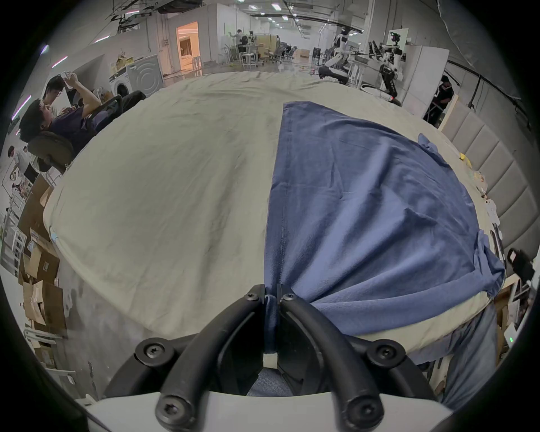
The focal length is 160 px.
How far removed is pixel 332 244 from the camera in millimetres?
150

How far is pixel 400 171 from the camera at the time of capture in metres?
0.242

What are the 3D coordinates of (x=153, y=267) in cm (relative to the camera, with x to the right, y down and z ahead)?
(-12.5, 5.4, 13.6)

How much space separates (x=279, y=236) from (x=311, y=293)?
62 millimetres

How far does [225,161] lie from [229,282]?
6.55 inches

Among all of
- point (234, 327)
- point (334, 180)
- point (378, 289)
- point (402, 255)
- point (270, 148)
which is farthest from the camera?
point (270, 148)

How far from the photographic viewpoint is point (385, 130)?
0.316 meters

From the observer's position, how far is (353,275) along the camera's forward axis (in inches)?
5.39

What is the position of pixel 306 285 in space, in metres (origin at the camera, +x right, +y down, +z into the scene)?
(0.032, 0.061, 0.130)

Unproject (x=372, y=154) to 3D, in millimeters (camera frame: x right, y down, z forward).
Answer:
(199, -121, 255)

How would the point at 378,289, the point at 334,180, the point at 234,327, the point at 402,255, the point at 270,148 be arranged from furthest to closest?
the point at 270,148
the point at 334,180
the point at 402,255
the point at 378,289
the point at 234,327

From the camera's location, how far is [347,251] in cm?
14.5

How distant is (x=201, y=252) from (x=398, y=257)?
222mm

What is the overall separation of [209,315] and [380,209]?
22.9cm

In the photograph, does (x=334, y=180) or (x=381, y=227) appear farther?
(x=334, y=180)

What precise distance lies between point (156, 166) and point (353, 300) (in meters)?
0.328

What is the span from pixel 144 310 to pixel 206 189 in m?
0.160

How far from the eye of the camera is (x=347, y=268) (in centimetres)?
13.5

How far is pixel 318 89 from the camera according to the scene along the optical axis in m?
0.490

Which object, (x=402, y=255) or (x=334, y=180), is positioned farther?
(x=334, y=180)

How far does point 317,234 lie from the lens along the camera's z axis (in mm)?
157

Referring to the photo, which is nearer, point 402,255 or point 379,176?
point 402,255

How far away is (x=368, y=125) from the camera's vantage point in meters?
0.313
